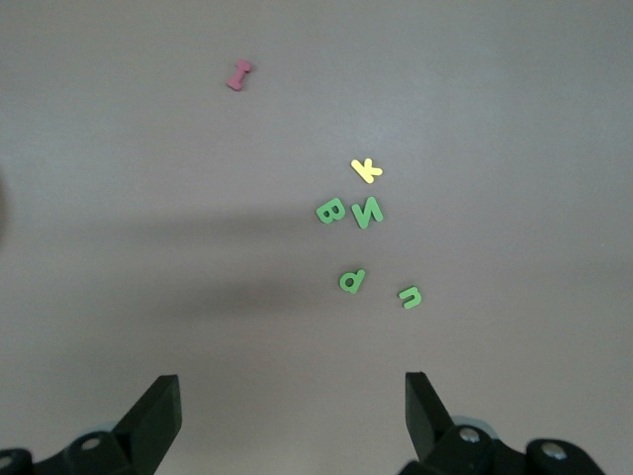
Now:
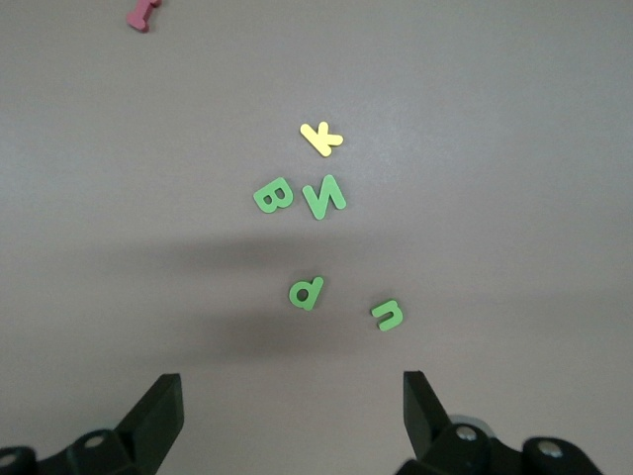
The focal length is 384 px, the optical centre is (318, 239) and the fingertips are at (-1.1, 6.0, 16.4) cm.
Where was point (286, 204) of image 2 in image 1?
[339, 217]
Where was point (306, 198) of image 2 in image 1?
[354, 213]
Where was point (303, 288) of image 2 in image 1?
[350, 277]
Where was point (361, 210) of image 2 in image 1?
[394, 221]
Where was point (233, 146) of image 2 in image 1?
[302, 175]
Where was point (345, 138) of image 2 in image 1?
[384, 170]
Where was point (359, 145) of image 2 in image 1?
[394, 175]
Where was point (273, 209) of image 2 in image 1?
[330, 220]
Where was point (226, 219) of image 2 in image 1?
[296, 227]
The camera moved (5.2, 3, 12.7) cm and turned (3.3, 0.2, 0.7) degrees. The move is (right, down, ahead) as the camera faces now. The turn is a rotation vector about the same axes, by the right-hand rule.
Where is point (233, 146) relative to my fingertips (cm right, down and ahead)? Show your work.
Same point in image 1: (302, 175)
Lens distortion: small
Without the rotation = (302, 175) rotated by (-3.3, -0.2, -0.7) degrees = (300, 198)
Shift in x = 300 - 233 = 67 px
Pixels from centre = 300 - 318 = -18 px
Depth = (focal length * move right - pixels from centre * move ahead) / shift = (384 * 5.2 - (-18) * 12.7) / 67 = (1996.8 - (-228.6)) / 67 = 2225.4 / 67 = 33.2 cm
Right of the camera = (x - centre x) * depth / focal length = (233 - 318) * 33.2 / 384 = -7.3 cm
Down from the camera = (y - centre y) * depth / focal length = (146 - 239) * 33.2 / 384 = -8.0 cm
From the fingertips = (right, down, depth) - fingertips = (-7.3, -8.0, 33.2) - (-1.1, 6.0, 16.4) = (-6.2, -14.0, 16.8) cm
Between the fingers? no
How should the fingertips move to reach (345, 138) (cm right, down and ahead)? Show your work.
Same point in image 1: (384, 170)
Lens distortion: small
Without the rotation = (384, 170) rotated by (-3.3, -0.2, -0.7) degrees = (381, 192)
Shift in y = 192 - 138 = 54 px
Pixels from centre = 192 - 239 = -47 px
Depth = (focal length * move down - pixels from centre * move ahead) / shift = (384 * 3 - (-47) * 12.7) / 54 = (1152 - (-596.9)) / 54 = 1748.9 / 54 = 32.4 cm
Right of the camera = (x - centre x) * depth / focal length = (345 - 318) * 32.4 / 384 = 2.3 cm
Down from the camera = (y - centre y) * depth / focal length = (138 - 239) * 32.4 / 384 = -8.5 cm
From the fingertips = (right, down, depth) - fingertips = (2.3, -8.5, 32.4) - (-1.1, 6.0, 16.4) = (3.4, -14.5, 16.0) cm
Between the fingers? no
